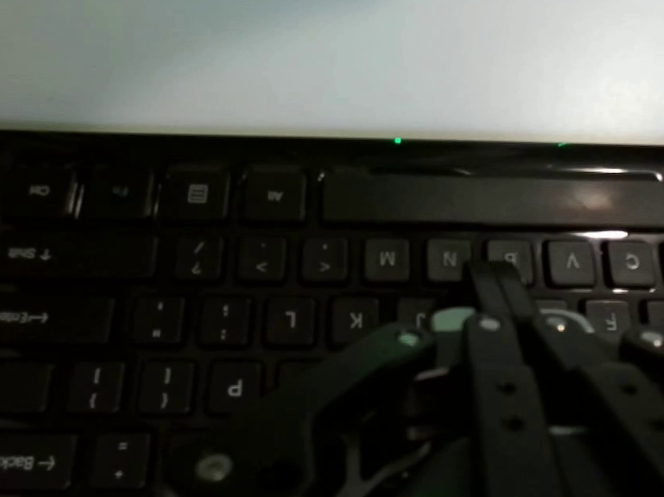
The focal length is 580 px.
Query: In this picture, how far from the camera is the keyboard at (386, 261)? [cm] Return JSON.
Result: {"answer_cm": 17.6}
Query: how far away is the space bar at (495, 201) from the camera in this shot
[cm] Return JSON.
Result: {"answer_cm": 18.1}
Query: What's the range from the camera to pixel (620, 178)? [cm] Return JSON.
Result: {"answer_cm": 18.3}
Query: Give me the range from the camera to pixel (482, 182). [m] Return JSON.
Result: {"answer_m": 0.184}
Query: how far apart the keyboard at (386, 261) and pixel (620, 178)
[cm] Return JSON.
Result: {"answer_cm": 8.2}
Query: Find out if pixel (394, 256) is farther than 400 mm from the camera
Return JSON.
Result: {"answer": false}
